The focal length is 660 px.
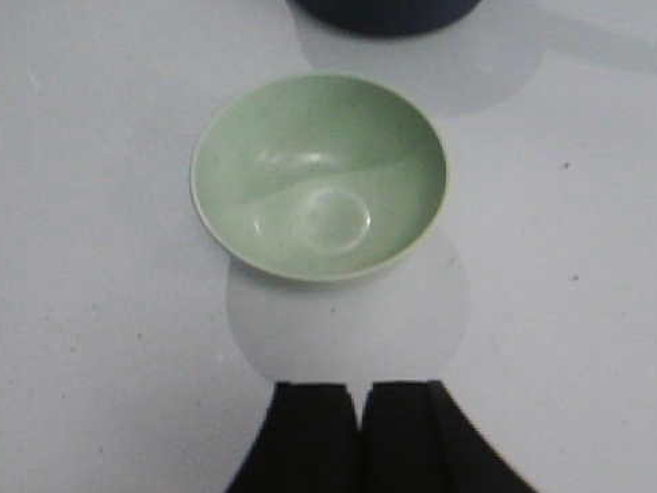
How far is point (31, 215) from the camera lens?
40.0 centimetres

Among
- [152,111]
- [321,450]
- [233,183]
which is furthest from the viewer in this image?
[152,111]

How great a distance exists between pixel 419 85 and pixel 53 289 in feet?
0.868

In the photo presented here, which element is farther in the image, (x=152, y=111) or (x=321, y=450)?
(x=152, y=111)

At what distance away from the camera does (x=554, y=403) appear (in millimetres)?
343

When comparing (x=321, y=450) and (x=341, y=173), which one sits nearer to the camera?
(x=321, y=450)

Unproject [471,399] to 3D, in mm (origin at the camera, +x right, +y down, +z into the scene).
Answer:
(74, 79, 344)

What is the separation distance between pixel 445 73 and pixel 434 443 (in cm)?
39.8

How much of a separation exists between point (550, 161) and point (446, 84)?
0.089 meters

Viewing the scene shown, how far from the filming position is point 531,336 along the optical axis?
0.361m

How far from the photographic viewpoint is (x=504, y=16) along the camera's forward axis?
0.485 meters

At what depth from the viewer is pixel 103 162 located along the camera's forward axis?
1.378 feet

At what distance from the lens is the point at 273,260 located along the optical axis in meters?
0.386

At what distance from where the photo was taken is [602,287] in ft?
1.233

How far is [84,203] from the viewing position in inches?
15.94

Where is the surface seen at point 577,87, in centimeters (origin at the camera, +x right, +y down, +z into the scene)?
(16.9, -10.8, 45.1)

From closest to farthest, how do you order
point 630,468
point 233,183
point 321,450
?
point 321,450, point 630,468, point 233,183

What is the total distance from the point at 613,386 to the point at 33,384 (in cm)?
30.2

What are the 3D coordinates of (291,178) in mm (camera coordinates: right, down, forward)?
(-23, -42, 417)

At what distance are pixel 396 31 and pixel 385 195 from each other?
0.447 feet

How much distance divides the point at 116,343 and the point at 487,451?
30.4 centimetres

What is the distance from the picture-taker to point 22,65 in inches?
18.13
